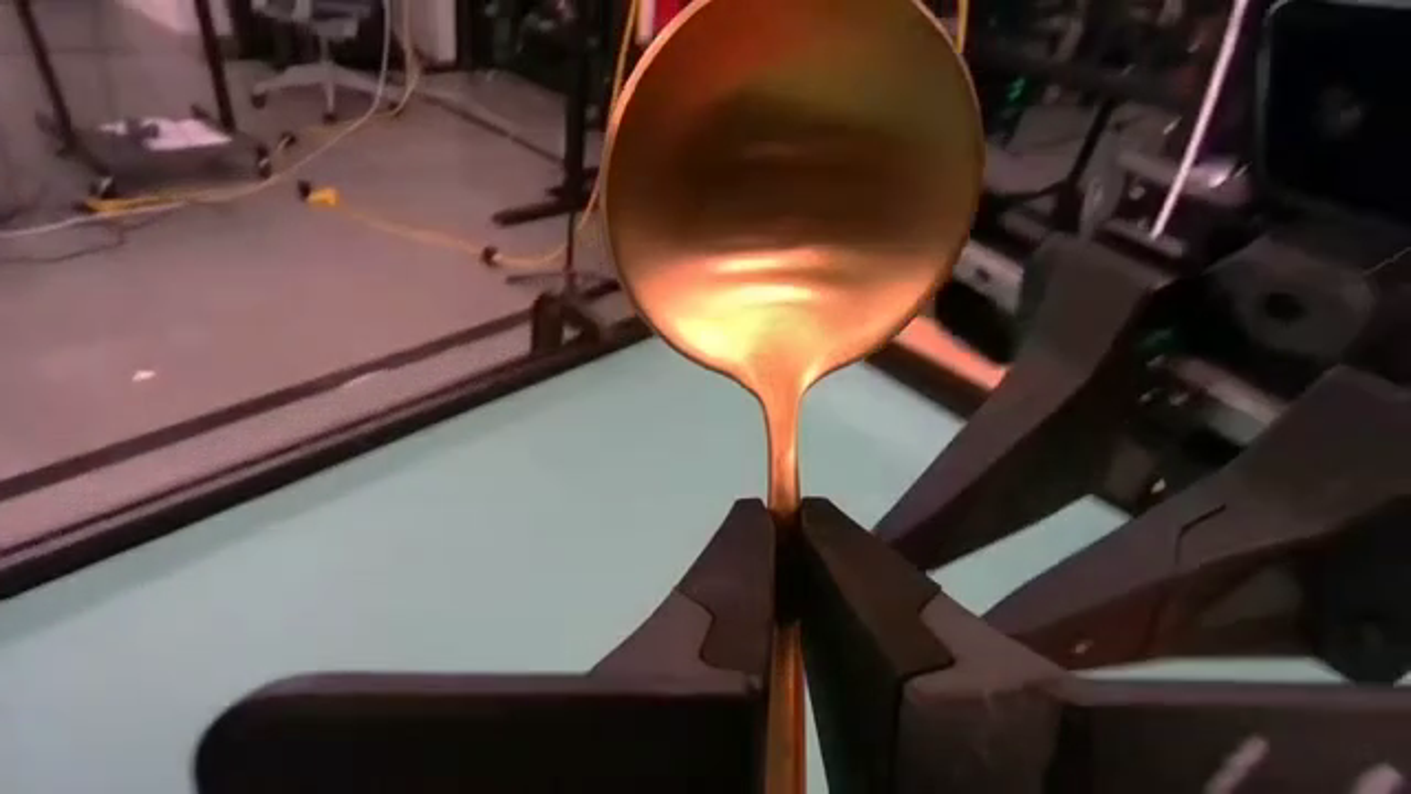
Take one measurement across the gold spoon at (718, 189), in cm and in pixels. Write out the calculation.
True size ≈ 5.4 cm
Edges: (610, 123), (915, 309)
Size in pixels = √((915 − 610)² + (309 − 123)²) = 357 px
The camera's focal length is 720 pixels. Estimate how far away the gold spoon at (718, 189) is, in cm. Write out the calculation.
Depth = focal length × true size ÷ size in pixels = 720 × 5.4 ÷ 357 = 10.9 cm
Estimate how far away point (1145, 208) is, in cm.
96.2
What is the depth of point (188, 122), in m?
3.16
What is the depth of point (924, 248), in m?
0.11
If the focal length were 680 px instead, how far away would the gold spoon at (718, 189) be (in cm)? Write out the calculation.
Depth = focal length × true size ÷ size in pixels = 680 × 5.4 ÷ 357 = 10.3 cm
